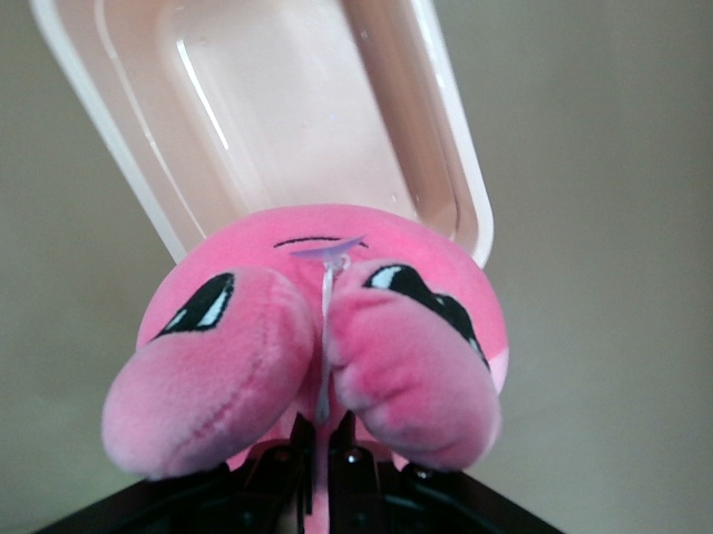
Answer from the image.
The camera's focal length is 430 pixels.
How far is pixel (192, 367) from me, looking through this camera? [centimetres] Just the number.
9.9
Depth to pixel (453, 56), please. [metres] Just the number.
0.413
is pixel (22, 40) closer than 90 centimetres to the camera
yes
